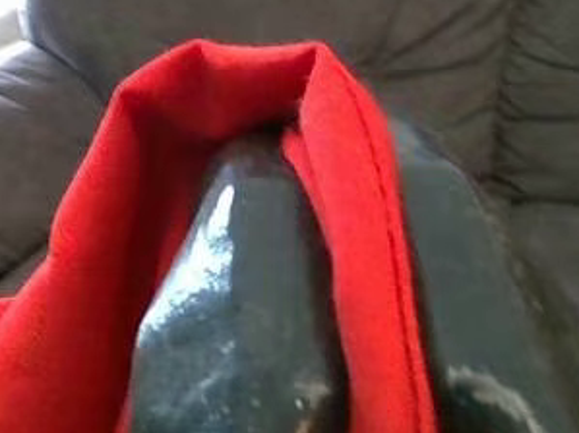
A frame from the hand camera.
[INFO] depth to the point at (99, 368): 7.5 centimeters
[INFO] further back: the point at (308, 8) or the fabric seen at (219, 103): the point at (308, 8)
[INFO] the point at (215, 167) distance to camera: 7.7 centimeters
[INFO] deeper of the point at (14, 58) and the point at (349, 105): the point at (14, 58)
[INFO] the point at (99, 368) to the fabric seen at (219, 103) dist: 2.9 centimeters
